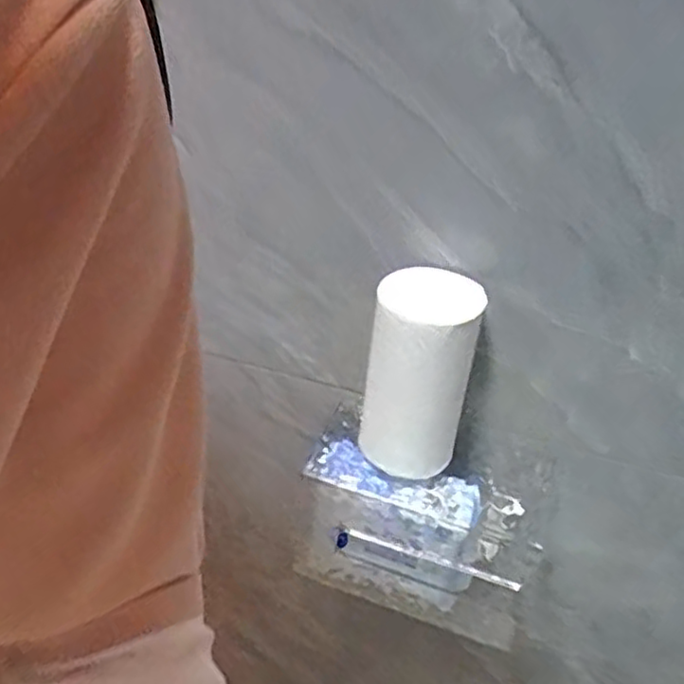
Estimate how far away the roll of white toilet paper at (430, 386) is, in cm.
47.2
